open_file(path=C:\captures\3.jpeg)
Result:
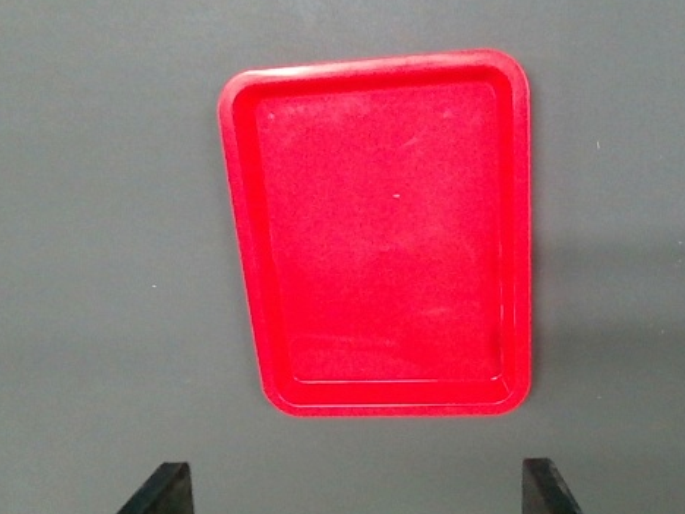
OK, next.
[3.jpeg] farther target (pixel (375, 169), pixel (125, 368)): Pixel (125, 368).
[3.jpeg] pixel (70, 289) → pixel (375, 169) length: 343 millimetres.
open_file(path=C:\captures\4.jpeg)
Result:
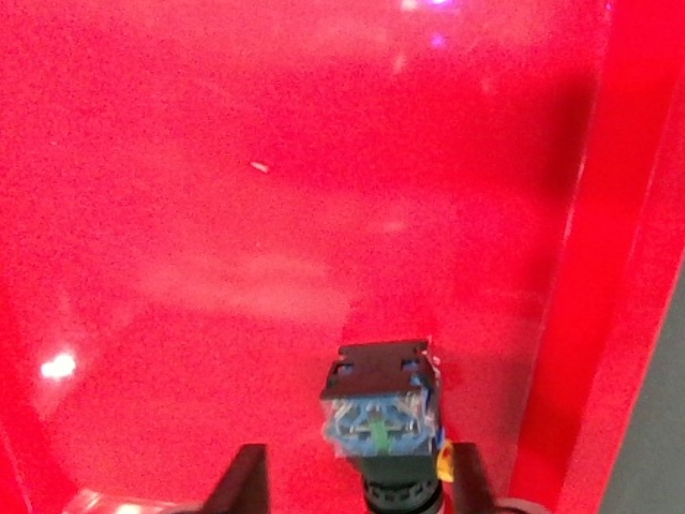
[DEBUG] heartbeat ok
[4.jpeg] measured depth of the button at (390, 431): 169 millimetres.
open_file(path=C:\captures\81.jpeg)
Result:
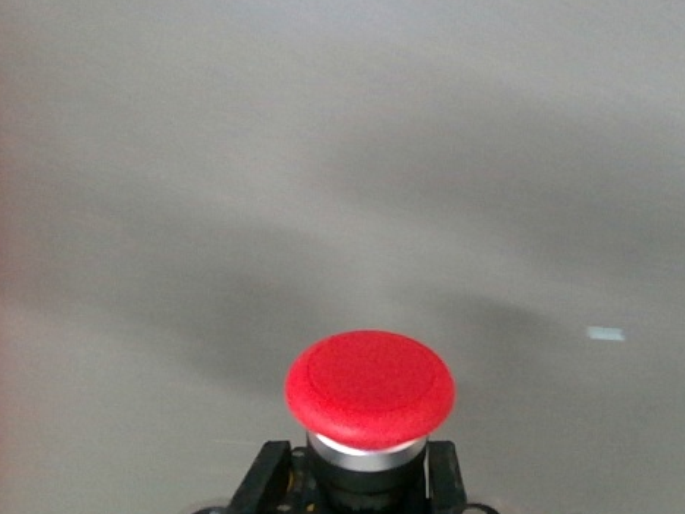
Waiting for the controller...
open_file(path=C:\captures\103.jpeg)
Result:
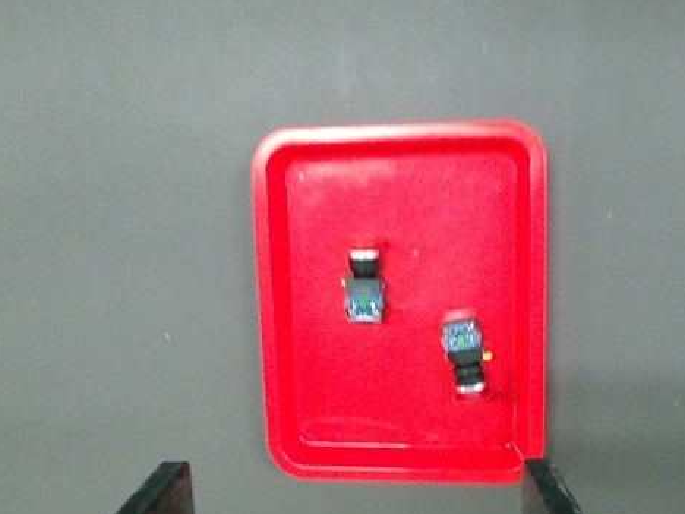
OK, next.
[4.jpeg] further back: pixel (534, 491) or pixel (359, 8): Pixel (534, 491).
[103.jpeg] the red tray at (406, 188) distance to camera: 528 millimetres.
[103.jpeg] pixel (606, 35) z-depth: 482 millimetres.
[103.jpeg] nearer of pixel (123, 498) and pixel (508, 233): Pixel (508, 233).
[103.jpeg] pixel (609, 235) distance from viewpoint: 496 millimetres.
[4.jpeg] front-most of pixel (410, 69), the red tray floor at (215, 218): Pixel (410, 69).
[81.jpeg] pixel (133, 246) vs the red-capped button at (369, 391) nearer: The red-capped button at (369, 391).
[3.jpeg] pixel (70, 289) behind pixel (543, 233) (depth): 112 millimetres.
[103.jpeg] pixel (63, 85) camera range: 587 millimetres.
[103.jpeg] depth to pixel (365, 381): 553 millimetres.
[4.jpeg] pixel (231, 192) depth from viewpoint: 180 millimetres.
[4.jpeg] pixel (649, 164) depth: 131 millimetres.
